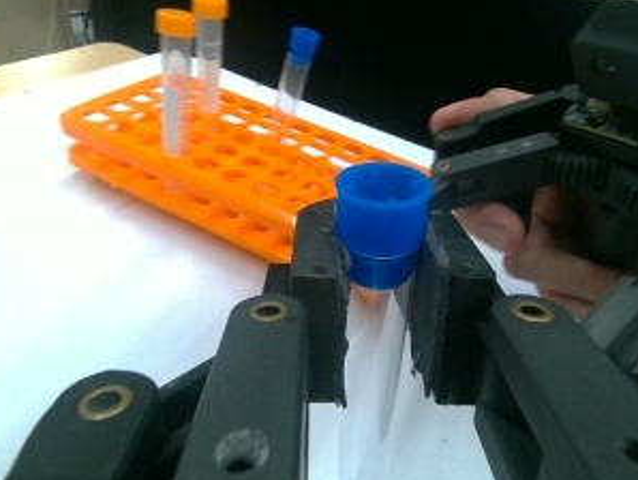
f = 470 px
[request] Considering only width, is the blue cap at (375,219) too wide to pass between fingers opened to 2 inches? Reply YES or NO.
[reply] NO
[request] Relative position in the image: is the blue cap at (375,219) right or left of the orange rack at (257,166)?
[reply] right
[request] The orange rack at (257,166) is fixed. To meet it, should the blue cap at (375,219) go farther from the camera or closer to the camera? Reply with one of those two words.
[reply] farther
